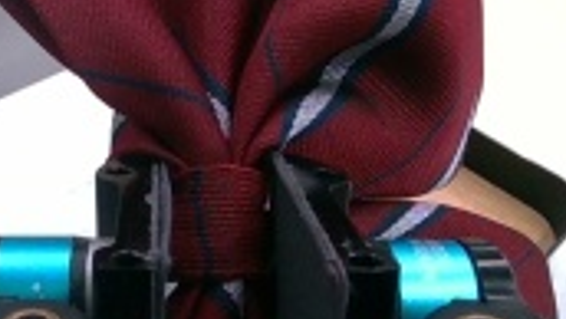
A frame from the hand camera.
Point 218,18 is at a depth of 113 millimetres.
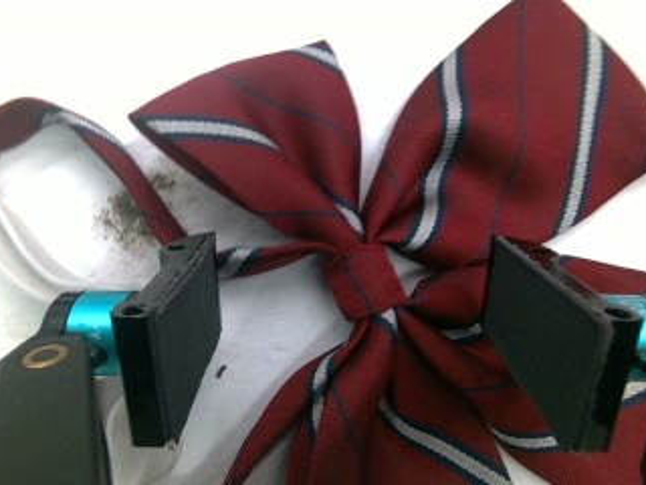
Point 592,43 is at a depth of 120 millimetres.
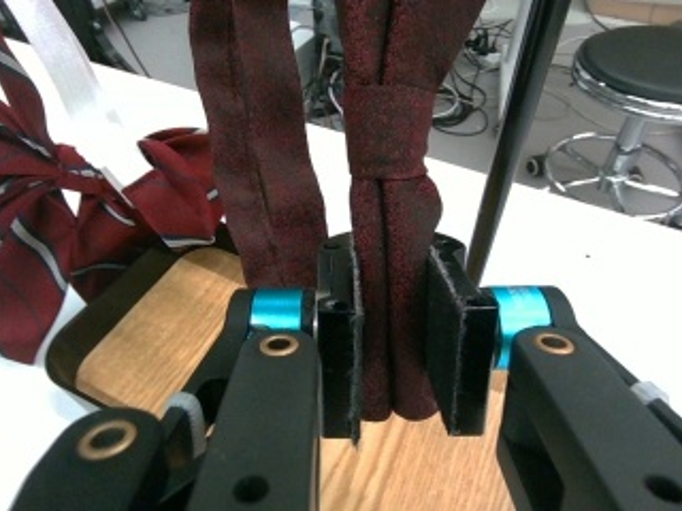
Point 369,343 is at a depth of 86 millimetres.
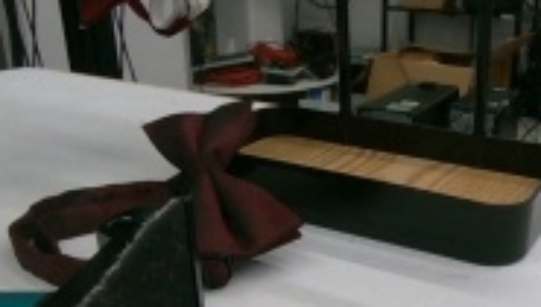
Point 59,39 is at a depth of 1669 millimetres.
